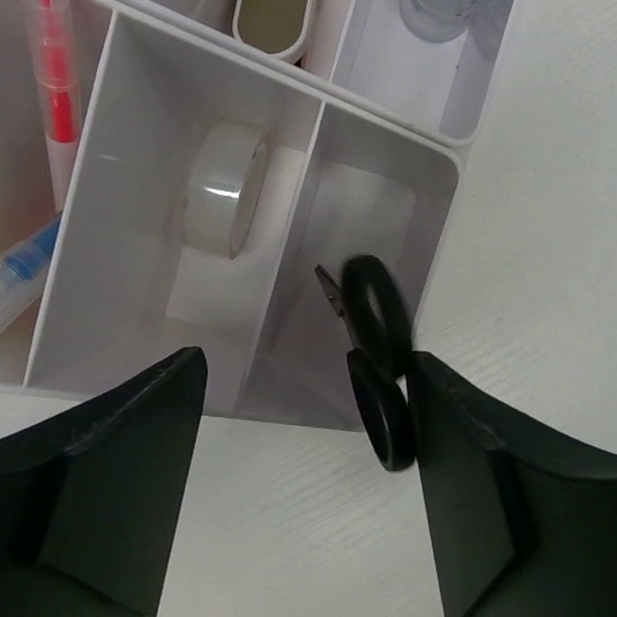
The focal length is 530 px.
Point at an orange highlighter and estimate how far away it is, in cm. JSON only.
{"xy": [54, 91], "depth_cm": 13.1}
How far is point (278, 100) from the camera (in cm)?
15.0
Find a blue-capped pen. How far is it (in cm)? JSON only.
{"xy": [0, 280], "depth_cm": 13.7}
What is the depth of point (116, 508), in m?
0.090
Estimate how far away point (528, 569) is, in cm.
6.5
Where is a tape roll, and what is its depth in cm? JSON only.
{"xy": [230, 188], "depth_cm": 18.5}
